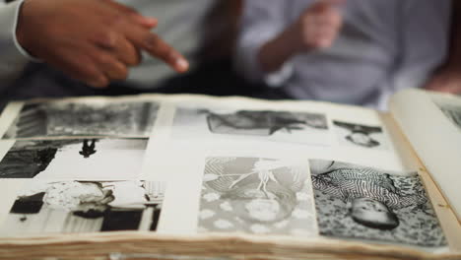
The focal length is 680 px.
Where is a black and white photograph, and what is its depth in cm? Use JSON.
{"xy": [251, 125], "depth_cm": 51.5}
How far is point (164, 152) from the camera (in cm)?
47.8
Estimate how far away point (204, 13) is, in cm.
72.4
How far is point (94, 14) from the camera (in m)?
0.54
